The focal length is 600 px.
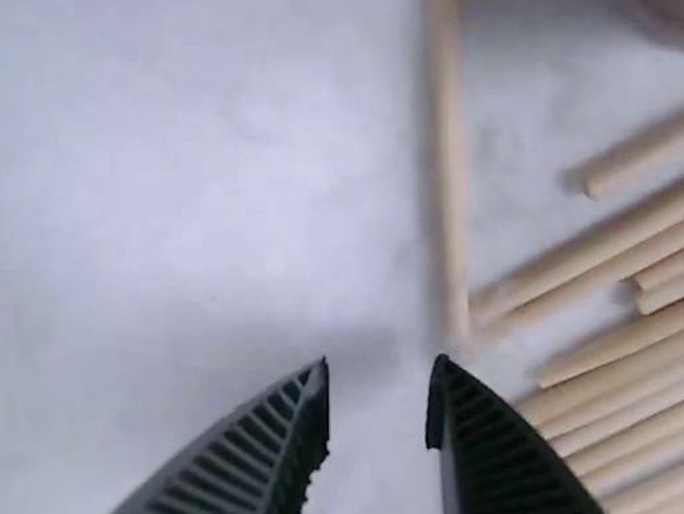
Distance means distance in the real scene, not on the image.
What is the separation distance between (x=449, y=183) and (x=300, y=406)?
5.4cm

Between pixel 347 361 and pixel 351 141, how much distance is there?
52 mm

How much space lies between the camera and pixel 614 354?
0.134m

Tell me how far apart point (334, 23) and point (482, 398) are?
0.248 ft

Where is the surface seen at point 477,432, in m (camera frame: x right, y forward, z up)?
(0.023, 0.101, -0.030)

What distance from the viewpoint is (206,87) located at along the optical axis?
0.395ft

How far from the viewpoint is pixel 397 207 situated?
0.127m

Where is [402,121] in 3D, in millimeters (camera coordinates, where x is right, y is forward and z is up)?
(12, 120, 27)

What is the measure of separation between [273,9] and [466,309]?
7.4cm

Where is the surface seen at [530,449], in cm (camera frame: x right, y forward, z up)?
(3.0, 9.5, -3.1)

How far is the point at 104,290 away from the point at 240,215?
3.7cm

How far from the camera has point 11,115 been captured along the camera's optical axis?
125mm

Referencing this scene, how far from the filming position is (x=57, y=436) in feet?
0.515

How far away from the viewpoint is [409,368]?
0.468 ft

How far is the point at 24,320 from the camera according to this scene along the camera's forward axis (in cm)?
14.4

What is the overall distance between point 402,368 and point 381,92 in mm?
64

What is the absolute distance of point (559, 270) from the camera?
130mm

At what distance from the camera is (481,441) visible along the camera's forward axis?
0.323ft
